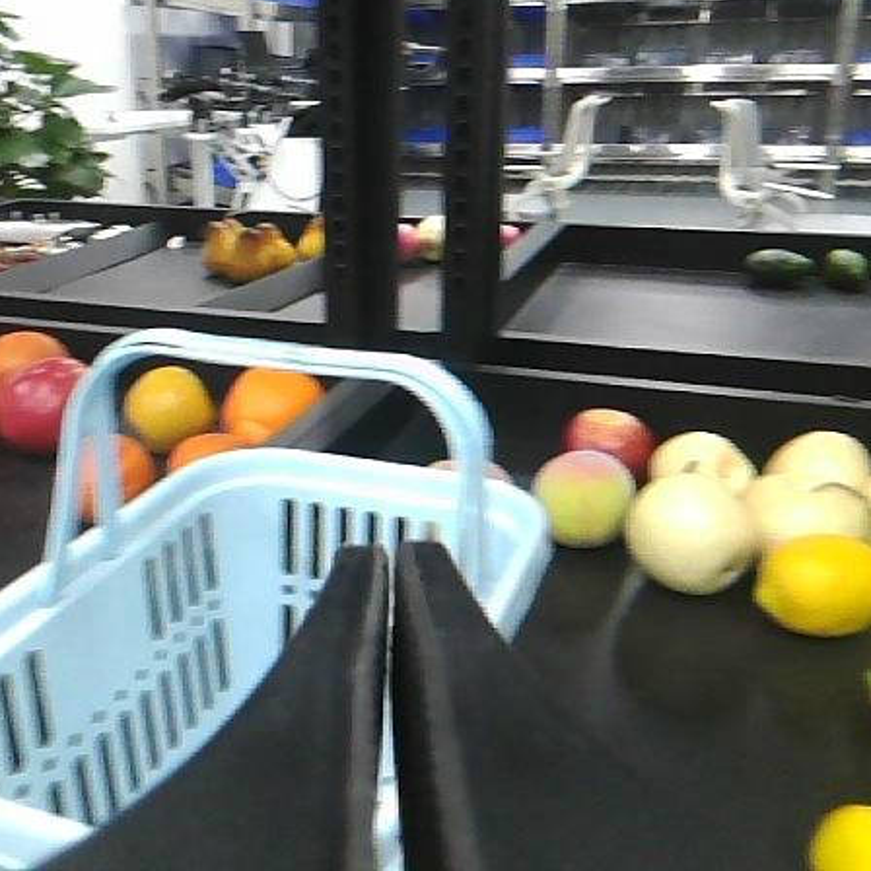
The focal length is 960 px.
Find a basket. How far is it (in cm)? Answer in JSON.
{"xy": [41, 714], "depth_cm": 40.5}
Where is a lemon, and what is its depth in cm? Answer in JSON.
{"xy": [823, 584], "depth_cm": 59.1}
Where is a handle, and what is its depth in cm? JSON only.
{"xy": [452, 403], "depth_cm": 35.4}
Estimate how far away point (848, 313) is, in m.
1.323
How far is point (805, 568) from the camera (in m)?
0.600
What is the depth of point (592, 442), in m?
0.785
